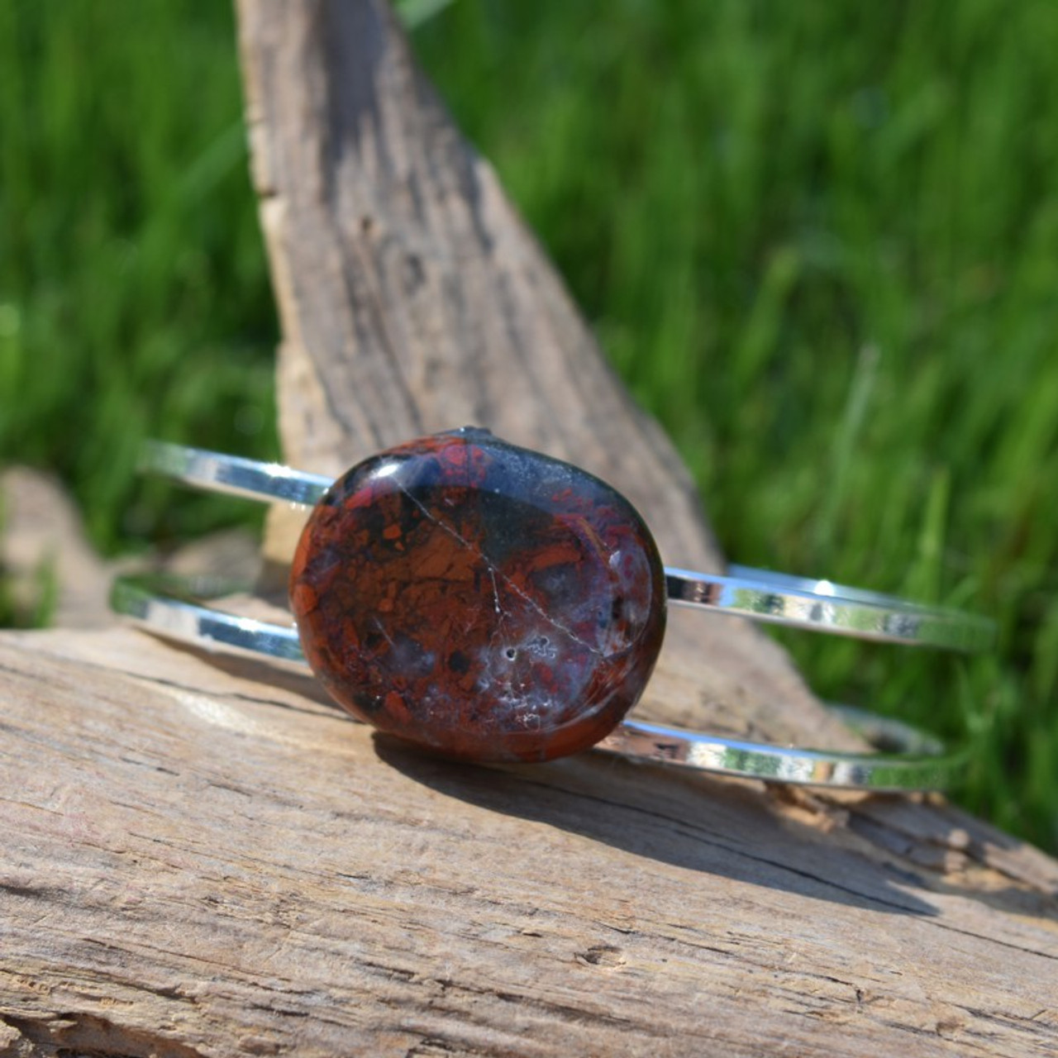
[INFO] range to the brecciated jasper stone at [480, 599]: 14.4 cm
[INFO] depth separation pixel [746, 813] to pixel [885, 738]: 3.1 cm
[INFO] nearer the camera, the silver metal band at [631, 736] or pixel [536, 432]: the silver metal band at [631, 736]
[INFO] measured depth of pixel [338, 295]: 18.7 cm
